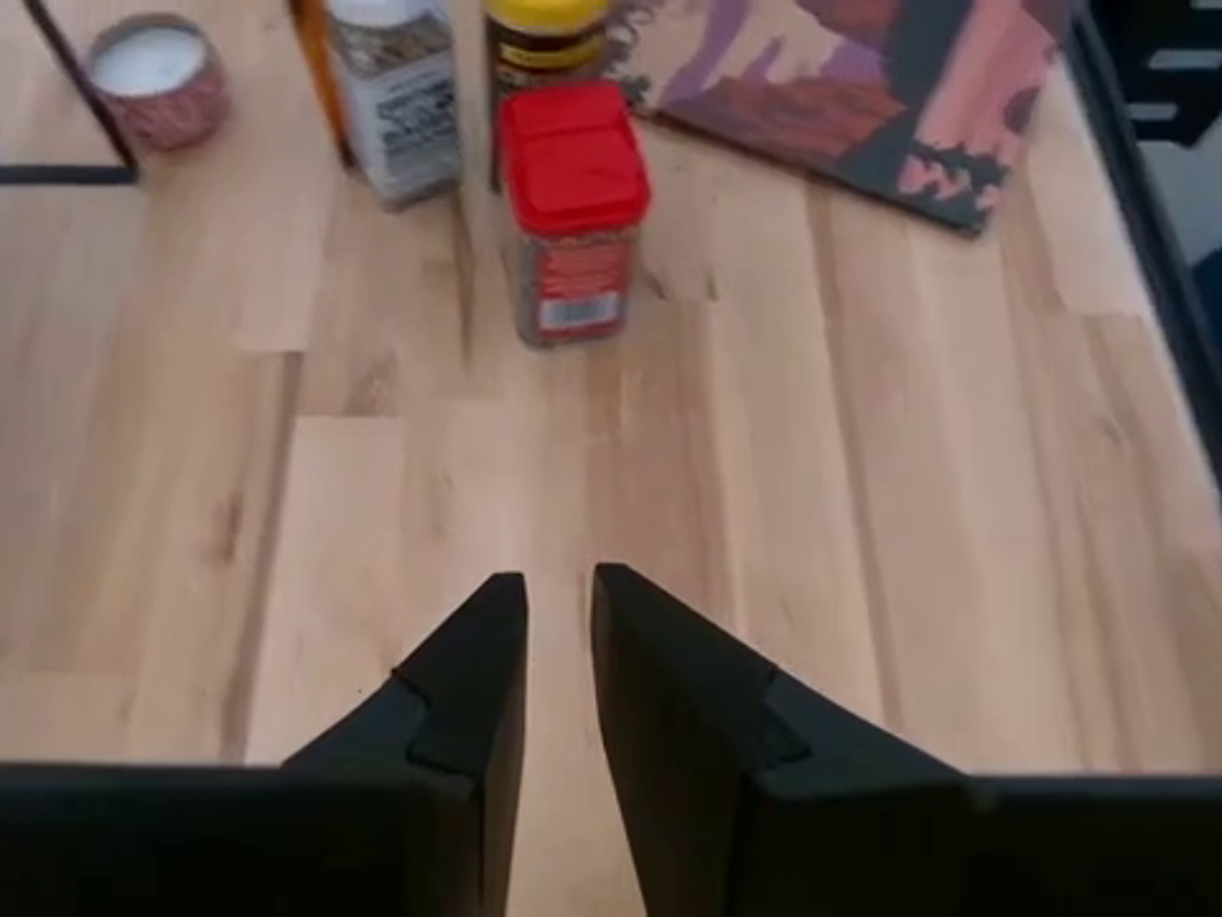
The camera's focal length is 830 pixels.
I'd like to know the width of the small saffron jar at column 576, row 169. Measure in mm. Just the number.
45
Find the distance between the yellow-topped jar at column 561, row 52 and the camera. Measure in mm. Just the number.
306
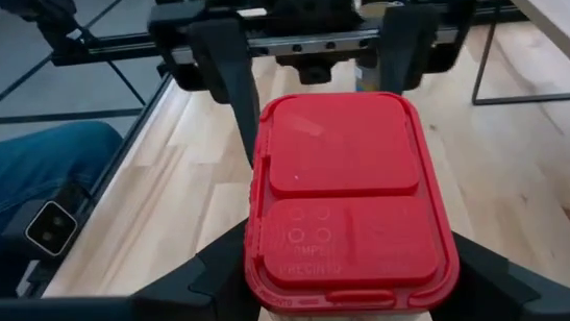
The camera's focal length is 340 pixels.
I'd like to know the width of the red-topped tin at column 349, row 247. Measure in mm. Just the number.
46
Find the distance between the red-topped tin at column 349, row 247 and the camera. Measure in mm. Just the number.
74
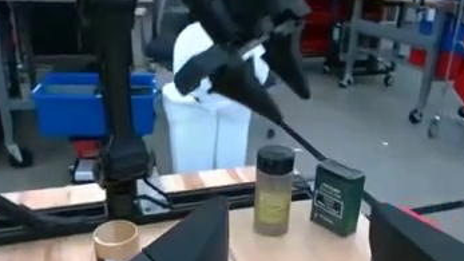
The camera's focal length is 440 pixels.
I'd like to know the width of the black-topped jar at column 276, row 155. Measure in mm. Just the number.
41
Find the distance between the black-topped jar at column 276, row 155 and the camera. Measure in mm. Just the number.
504
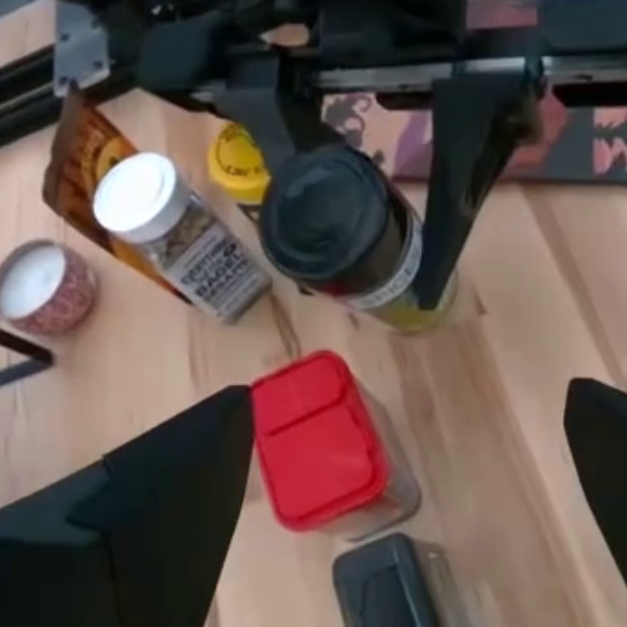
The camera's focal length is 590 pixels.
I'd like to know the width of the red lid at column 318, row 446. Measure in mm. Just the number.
47
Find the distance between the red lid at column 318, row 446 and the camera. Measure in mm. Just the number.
230
